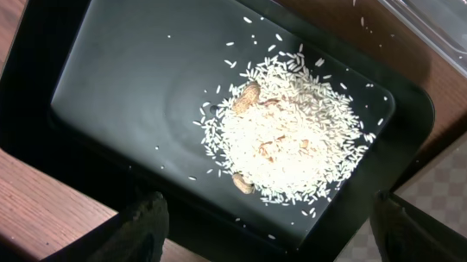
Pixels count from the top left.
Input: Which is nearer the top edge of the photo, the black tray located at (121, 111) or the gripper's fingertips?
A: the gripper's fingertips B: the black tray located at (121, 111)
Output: B
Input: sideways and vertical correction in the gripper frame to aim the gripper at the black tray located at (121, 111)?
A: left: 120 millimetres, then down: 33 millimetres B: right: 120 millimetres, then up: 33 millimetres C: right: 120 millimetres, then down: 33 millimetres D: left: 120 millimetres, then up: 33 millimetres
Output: A
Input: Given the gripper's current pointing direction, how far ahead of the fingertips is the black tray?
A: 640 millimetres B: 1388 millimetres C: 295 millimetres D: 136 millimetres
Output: D
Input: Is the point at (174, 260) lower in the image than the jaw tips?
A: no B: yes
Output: B
